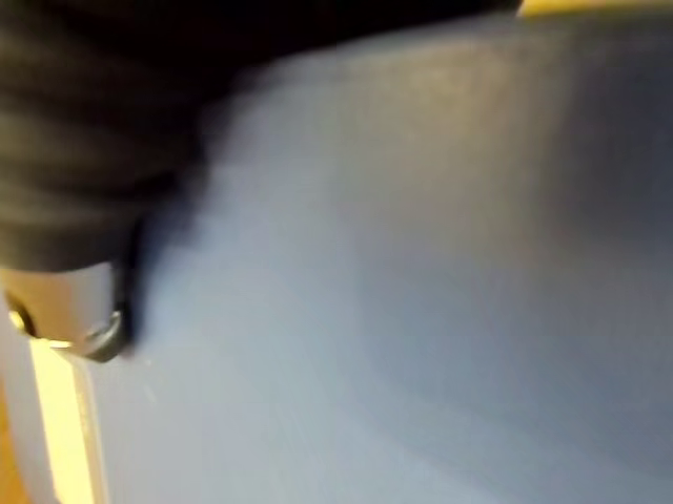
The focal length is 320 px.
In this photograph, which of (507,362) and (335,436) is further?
(335,436)

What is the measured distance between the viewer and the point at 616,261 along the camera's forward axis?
90 mm

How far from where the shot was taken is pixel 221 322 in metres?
0.178

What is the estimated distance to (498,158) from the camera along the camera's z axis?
0.330 feet

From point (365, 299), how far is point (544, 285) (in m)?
0.062

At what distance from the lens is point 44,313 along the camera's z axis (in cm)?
13.5

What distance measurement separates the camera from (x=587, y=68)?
86 mm

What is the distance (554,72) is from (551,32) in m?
0.011

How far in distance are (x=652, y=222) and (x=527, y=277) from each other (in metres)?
0.033

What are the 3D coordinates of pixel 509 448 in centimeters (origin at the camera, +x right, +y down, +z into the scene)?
(6.4, 6.5, 11.1)

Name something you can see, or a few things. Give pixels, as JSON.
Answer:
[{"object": "blue folder", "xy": [421, 263]}]

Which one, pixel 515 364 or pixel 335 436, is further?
pixel 335 436

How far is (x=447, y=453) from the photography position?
124 mm

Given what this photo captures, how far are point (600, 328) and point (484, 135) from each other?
66 millimetres

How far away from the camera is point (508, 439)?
111 millimetres

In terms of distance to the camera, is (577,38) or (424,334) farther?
(424,334)

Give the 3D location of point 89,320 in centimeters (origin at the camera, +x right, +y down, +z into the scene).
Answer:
(-10.4, 2.5, 14.1)

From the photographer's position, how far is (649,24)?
7.7cm
